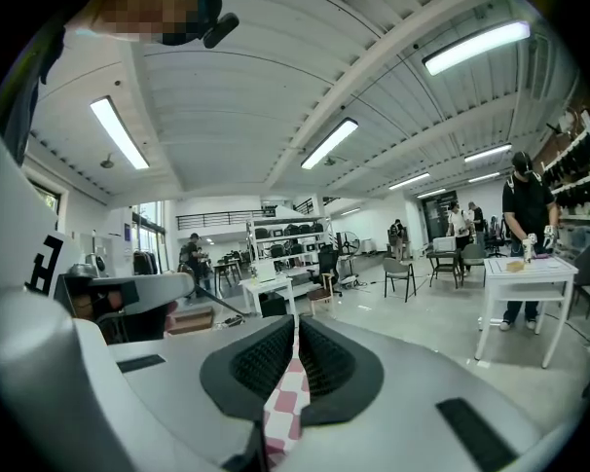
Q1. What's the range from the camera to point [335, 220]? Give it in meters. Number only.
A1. 5.661

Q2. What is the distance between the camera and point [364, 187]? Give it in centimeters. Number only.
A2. 452.0

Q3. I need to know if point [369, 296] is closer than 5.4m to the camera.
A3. Yes

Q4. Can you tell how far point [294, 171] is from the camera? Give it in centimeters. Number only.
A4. 314.6

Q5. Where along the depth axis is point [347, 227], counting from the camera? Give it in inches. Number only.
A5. 210.4

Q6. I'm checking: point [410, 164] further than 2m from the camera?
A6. Yes

